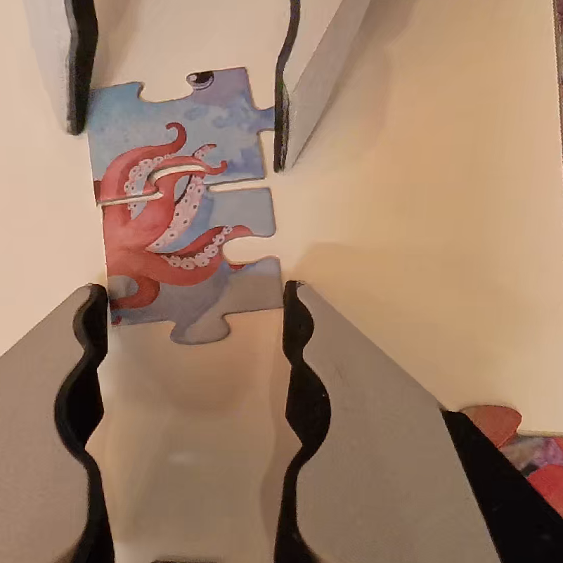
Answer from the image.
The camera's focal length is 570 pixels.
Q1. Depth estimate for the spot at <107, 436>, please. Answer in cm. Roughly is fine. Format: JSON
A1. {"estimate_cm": 14}

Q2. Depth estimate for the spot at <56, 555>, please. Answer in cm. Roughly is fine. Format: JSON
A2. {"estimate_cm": 6}

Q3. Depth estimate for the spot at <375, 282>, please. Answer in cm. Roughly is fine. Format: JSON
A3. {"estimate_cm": 16}

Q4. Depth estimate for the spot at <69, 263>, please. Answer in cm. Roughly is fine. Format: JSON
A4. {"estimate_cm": 15}

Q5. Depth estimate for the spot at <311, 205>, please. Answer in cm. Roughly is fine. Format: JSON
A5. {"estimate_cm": 16}

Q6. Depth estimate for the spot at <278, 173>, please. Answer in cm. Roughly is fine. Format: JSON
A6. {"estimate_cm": 16}

